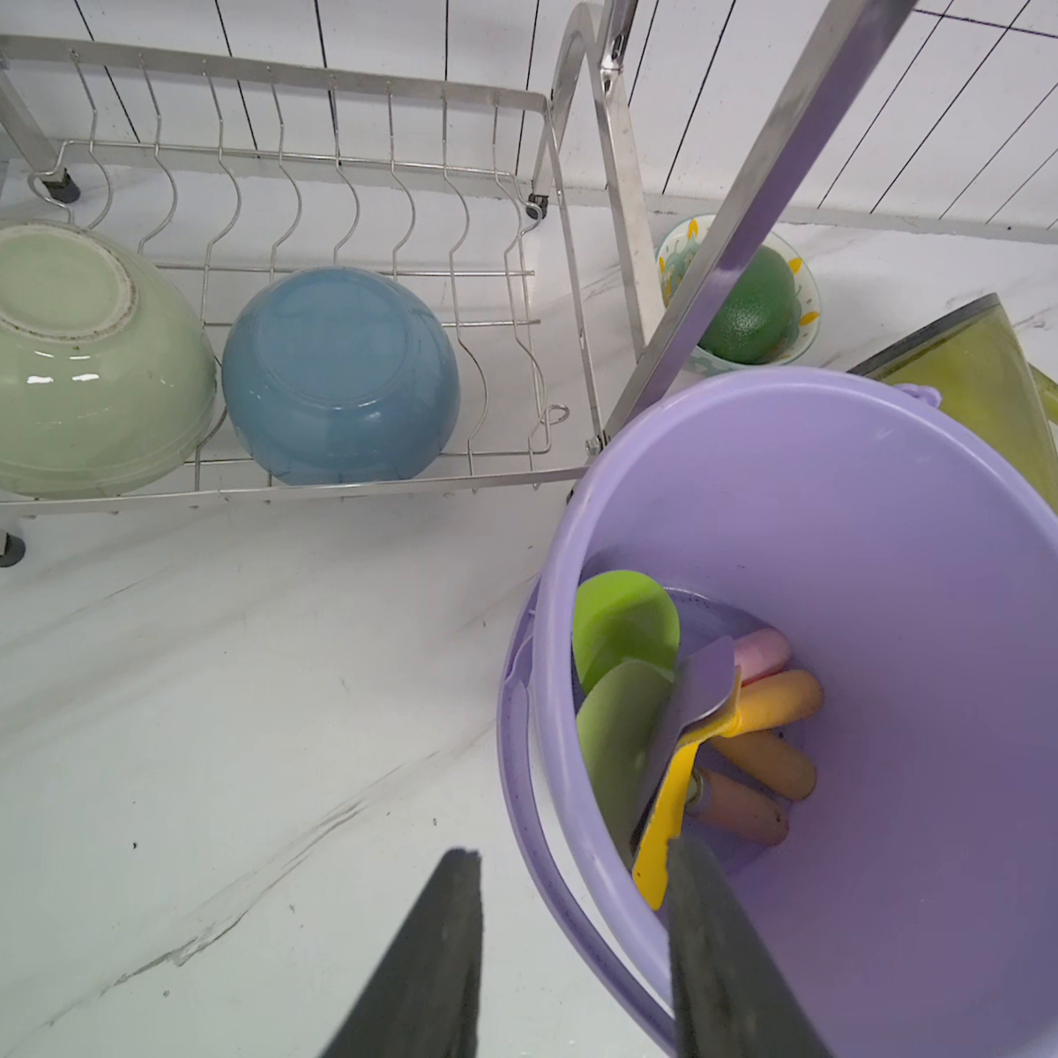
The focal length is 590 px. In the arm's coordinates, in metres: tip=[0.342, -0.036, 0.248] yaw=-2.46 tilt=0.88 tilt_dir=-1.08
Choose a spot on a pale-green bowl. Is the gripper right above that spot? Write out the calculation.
Pale-green bowl: at (50, 372)
Spot straight below the gripper: (455, 813)
Gap right in the image ~ -0.166 m
Gap up in the image ~ 0.145 m
Image right, in the arm's axes = (cos(yaw), sin(yaw)) = (cos(-2.46), sin(-2.46)) = (-0.777, -0.630)
Image up, in the arm's axes = (-sin(yaw), cos(yaw)) = (0.630, -0.777)
Move = gap right * image right + gap up * image up = -0.166 * (-0.777, -0.630) + 0.145 * (0.630, -0.777) = (0.220, -0.008) m
New position = tip + move = (0.342, -0.036) + (0.220, -0.008) = (0.562, -0.044) m
Length of the move = sqrt(0.220**2 + (-0.008)**2) = 0.220 m
Lined up (within 0.02 m)? 0.220 >= 0.02, so no
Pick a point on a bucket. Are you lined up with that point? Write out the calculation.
Bucket: at (949, 901)
Spot straight below the gripper: (455, 813)
Gap right in the image ~ 0.179 m
Gap up in the image ~ -0.027 m
Image right, in the arm's axes = (cos(yaw), sin(yaw)) = (cos(-2.46), sin(-2.46)) = (-0.777, -0.630)
Image up, in the arm's axes = (-sin(yaw), cos(yaw)) = (0.630, -0.777)
Move = gap right * image right + gap up * image up = 0.179 * (-0.777, -0.630) + (-0.027) * (0.630, -0.777) = (-0.156, -0.092) m
New position = tip + move = (0.342, -0.036) + (-0.156, -0.092) = (0.186, -0.128) m
Length of the move = sqrt((-0.156)**2 + (-0.092)**2) = 0.181 m
Lined up (within 0.02 m)? 0.181 >= 0.02, so no
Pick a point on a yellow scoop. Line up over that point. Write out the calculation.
Yellow scoop: at (785, 696)
Spot straight below the gripper: (455, 813)
Gap right in the image ~ 0.162 m
Gap up in the image ~ 0.053 m
Image right, in the arm's axes = (cos(yaw), sin(yaw)) = (cos(-2.46), sin(-2.46)) = (-0.777, -0.630)
Image up, in the arm's axes = (-sin(yaw), cos(yaw)) = (0.630, -0.777)
Move = gap right * image right + gap up * image up = 0.162 * (-0.777, -0.630) + 0.053 * (0.630, -0.777) = (-0.092, -0.143) m
New position = tip + move = (0.342, -0.036) + (-0.092, -0.143) = (0.250, -0.179) m
Length of the move = sqrt((-0.092)**2 + (-0.143)**2) = 0.170 m
Lined up before the move (within 0.02 m)? 0.170 >= 0.02, so no
